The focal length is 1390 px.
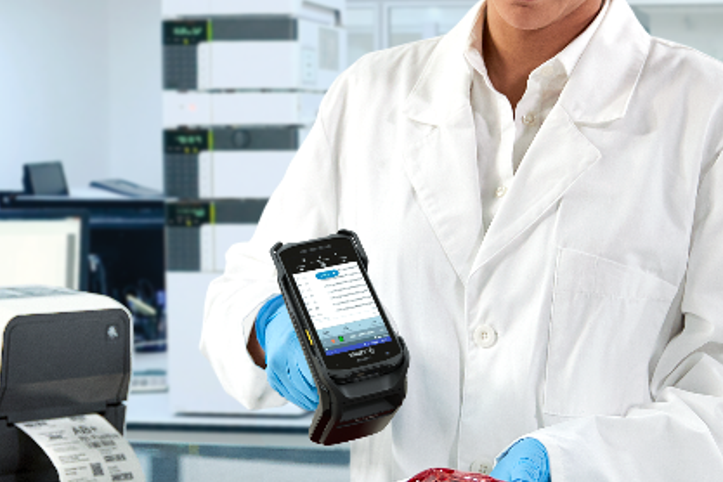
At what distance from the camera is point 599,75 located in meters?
1.44

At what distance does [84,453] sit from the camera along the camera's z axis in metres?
1.57

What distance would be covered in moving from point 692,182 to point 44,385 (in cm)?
75

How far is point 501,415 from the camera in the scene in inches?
55.3

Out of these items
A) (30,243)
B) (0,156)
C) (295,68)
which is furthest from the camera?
(0,156)

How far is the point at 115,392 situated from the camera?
1672 mm

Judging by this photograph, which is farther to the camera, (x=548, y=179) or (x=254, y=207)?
(x=254, y=207)

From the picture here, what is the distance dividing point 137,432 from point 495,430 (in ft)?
2.55

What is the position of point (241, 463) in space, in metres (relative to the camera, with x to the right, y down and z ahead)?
(-0.15, 0.28, 1.76)

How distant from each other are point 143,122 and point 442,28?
1875 mm

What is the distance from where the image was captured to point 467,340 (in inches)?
56.5

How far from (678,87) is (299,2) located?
289cm

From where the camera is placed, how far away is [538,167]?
1.43 metres

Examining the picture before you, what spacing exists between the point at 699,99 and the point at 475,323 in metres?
0.32

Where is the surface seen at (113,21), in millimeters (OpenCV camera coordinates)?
(-1454, -1288, 8182)

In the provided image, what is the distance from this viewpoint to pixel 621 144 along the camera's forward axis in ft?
4.62

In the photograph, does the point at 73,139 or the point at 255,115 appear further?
the point at 73,139

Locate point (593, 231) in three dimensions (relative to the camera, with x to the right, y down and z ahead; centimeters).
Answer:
(23, -1, 138)

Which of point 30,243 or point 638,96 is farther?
point 30,243

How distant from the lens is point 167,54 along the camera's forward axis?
167 inches

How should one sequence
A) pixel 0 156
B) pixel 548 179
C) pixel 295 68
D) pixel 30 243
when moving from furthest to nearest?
pixel 0 156 → pixel 295 68 → pixel 30 243 → pixel 548 179

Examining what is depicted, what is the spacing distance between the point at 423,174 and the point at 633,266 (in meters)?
0.25

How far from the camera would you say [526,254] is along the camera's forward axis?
1.42 metres
